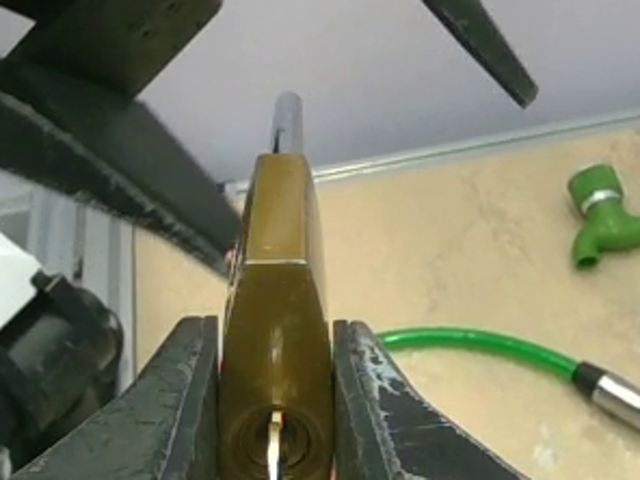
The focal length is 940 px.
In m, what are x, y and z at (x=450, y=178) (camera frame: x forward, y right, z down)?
(0.791, 0.109, -0.052)

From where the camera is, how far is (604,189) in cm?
71.4

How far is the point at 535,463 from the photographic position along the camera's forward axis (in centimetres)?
59.6

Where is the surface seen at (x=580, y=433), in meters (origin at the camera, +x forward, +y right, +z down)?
(0.607, 0.165, 0.122)

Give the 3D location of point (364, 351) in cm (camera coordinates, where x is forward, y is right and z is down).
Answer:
(12.1, 0.6, 1.4)

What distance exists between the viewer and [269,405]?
10.4 centimetres

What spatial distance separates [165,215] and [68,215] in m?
0.606

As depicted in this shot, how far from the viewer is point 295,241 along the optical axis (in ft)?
0.428

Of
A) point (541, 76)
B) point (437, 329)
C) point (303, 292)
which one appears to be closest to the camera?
point (303, 292)

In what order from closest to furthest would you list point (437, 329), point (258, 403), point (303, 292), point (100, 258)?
point (258, 403) → point (303, 292) → point (437, 329) → point (100, 258)

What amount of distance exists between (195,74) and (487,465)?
0.731 metres

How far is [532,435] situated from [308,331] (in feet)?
1.697

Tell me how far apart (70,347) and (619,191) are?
424mm

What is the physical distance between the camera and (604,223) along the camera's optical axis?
0.699 meters

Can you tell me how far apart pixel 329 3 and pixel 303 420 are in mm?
695

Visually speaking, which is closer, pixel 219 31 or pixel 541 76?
pixel 219 31

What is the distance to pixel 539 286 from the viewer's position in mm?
697

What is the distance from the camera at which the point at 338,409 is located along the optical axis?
0.103 m

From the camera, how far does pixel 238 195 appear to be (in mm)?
850

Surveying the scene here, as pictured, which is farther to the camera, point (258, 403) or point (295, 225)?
point (295, 225)

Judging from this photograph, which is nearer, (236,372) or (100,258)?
(236,372)

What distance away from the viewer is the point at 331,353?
0.124 meters

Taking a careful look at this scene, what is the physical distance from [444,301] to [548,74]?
271 mm
